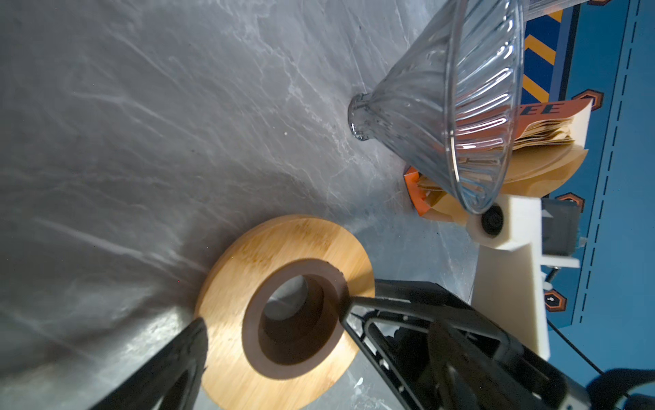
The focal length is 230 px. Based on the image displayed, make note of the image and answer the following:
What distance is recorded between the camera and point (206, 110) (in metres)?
0.106

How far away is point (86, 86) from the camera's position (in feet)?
0.263

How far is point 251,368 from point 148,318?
0.050 m

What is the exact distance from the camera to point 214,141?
110mm

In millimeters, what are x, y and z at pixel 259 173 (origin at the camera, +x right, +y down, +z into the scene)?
(-33, -14, 127)

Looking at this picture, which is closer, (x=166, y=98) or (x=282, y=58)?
(x=166, y=98)

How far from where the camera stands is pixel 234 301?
0.333ft

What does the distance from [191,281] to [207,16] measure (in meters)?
0.113

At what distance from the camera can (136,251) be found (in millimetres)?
95

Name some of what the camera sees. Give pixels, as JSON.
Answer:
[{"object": "round wooden ring", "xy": [227, 301]}]

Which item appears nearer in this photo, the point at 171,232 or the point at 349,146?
the point at 171,232

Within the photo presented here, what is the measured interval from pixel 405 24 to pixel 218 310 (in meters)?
0.243

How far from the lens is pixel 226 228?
11.8 cm

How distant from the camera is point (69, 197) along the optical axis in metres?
0.081

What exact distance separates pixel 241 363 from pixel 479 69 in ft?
0.660

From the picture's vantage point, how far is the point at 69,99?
0.255ft

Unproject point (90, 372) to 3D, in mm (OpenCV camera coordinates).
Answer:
(-90, 63, 90)

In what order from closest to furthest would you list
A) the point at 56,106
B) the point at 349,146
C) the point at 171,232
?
the point at 56,106 < the point at 171,232 < the point at 349,146
